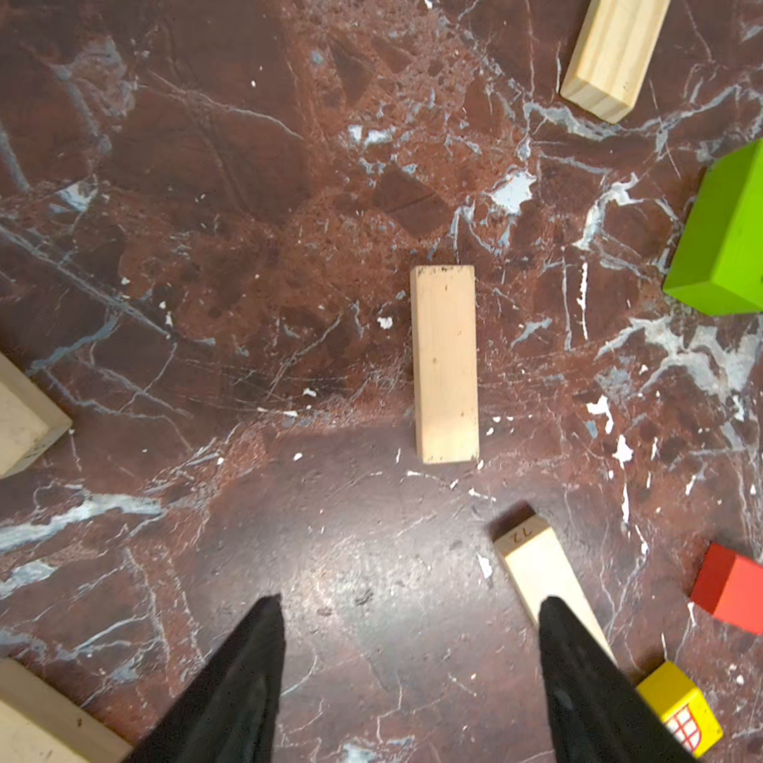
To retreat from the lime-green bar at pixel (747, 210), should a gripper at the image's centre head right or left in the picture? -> left
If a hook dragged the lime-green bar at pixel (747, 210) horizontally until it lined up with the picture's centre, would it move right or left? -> left
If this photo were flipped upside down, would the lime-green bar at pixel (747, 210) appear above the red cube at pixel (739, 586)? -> no
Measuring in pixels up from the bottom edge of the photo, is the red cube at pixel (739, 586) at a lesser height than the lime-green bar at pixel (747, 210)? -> yes
